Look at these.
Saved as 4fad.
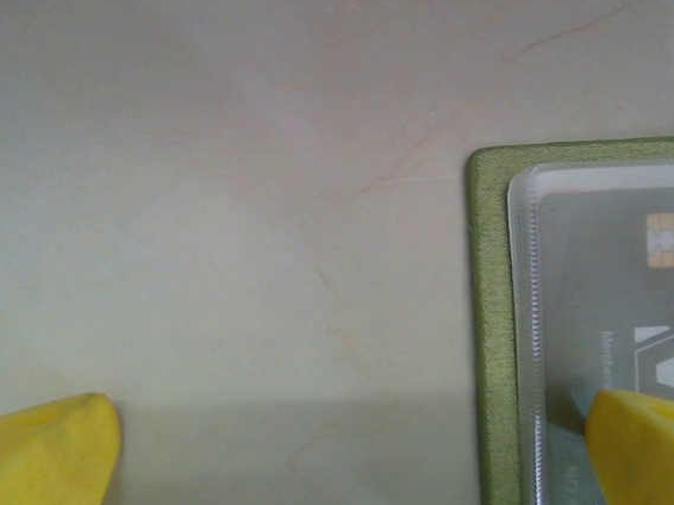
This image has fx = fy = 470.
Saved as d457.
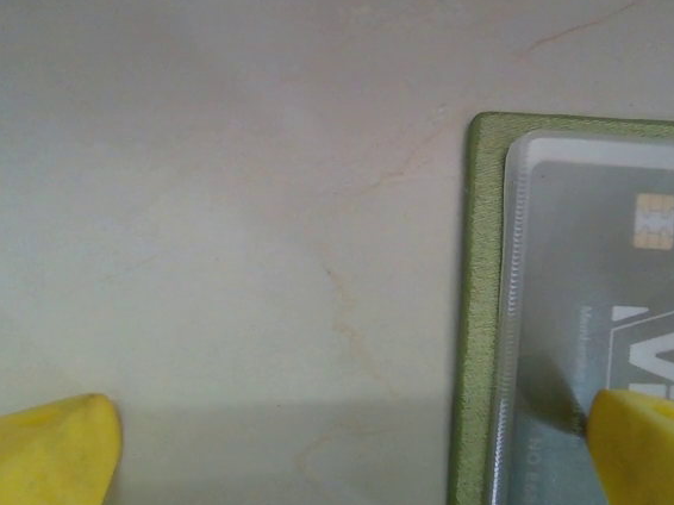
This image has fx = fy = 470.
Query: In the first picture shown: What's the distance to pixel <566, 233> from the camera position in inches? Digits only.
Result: 3.8
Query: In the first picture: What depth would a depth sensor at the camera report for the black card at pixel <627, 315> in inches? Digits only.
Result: 3.8
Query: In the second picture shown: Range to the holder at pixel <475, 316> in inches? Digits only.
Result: 3.8
